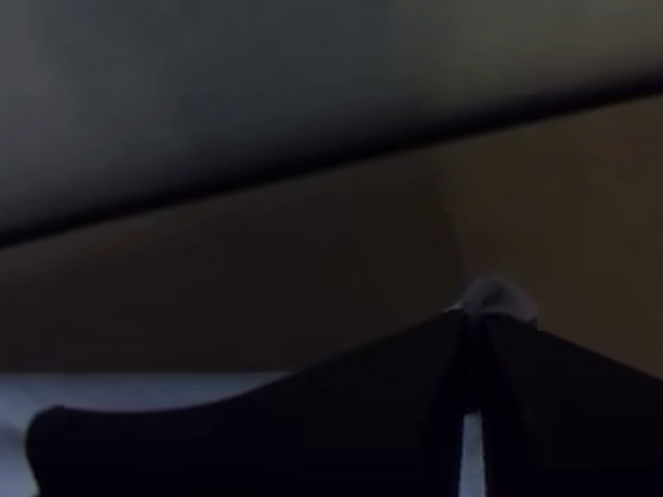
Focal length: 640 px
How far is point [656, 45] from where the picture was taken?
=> approx. 19.2 cm
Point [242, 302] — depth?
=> approx. 23.2 cm
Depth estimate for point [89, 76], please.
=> approx. 19.6 cm
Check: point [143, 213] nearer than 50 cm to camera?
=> yep
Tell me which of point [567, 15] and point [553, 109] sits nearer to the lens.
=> point [567, 15]
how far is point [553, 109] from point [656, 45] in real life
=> approx. 4.8 cm
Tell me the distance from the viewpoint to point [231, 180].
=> approx. 26.2 cm
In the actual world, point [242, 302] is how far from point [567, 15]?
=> approx. 15.0 cm
